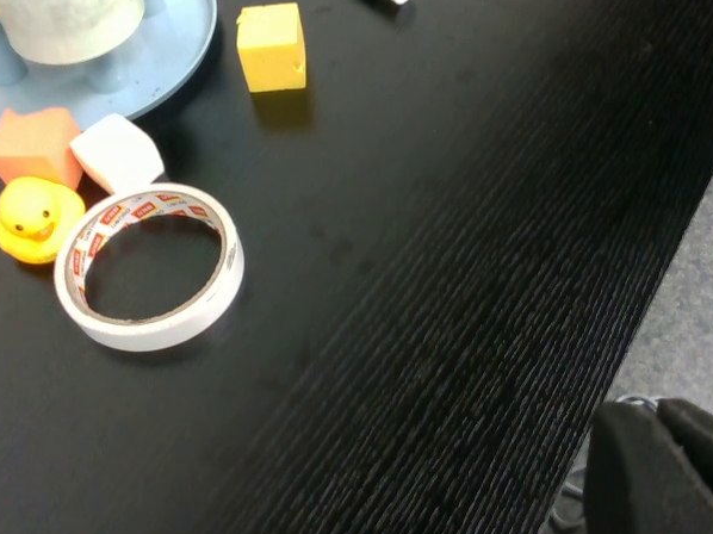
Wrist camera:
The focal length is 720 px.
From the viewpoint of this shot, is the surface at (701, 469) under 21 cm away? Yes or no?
yes

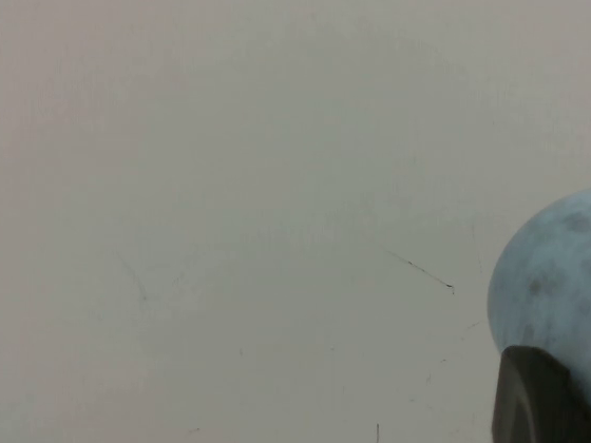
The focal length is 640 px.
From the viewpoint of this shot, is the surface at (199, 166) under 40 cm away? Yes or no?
no

